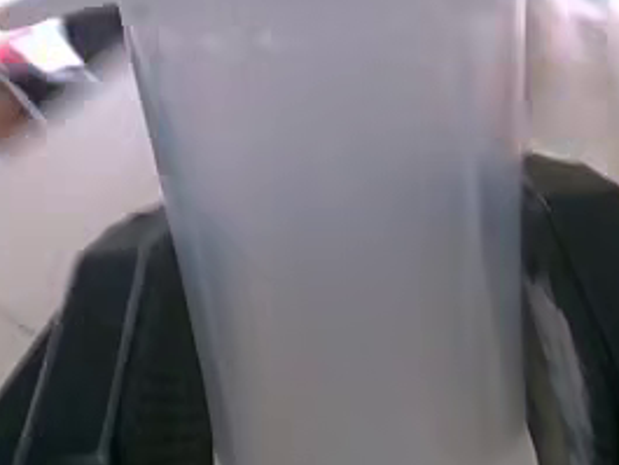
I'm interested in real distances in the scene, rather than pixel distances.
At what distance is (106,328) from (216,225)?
1.4 cm

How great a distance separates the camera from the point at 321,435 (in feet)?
0.285

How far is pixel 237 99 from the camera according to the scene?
0.244 feet

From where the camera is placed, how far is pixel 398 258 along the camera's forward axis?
0.079m

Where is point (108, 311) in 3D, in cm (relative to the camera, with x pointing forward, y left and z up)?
(7.2, 1.6, -0.6)

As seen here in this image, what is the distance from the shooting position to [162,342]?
74mm

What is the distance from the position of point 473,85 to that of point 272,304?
2.6 centimetres

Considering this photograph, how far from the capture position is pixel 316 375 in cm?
8.4

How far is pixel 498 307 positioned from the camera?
0.270 feet

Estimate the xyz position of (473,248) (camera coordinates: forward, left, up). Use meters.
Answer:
(0.080, -0.014, -0.001)

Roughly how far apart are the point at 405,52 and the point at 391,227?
0.049ft

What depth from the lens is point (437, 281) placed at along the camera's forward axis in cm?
8.0

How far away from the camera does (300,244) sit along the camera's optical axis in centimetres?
7.9

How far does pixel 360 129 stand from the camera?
0.074 metres

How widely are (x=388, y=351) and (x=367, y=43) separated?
28 millimetres

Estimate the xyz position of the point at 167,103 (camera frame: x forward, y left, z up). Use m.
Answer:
(0.076, 0.012, 0.011)

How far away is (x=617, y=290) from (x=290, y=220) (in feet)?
0.087
